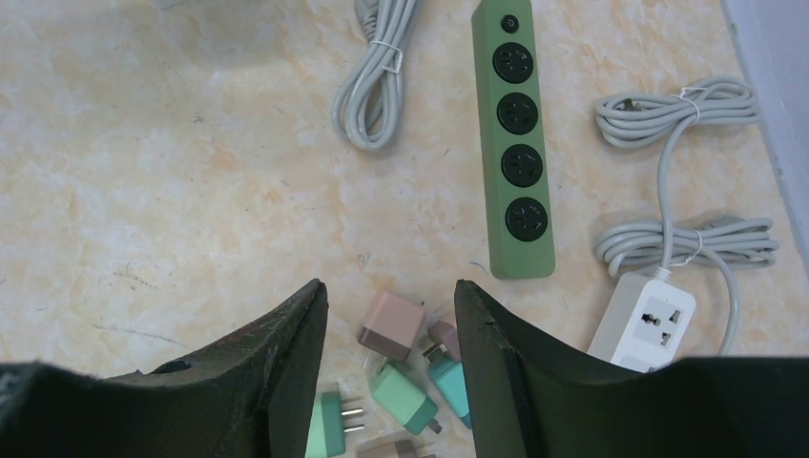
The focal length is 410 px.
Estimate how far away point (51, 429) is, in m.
0.04
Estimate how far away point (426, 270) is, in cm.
34.9
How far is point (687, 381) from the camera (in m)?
0.04
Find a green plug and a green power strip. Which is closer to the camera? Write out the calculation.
Green plug: pixel (397, 395), depth ≈ 29.4 cm
Green power strip: pixel (512, 138), depth ≈ 34.4 cm
Compare the depths: 29.4 < 34.4
Closer to the camera: green plug
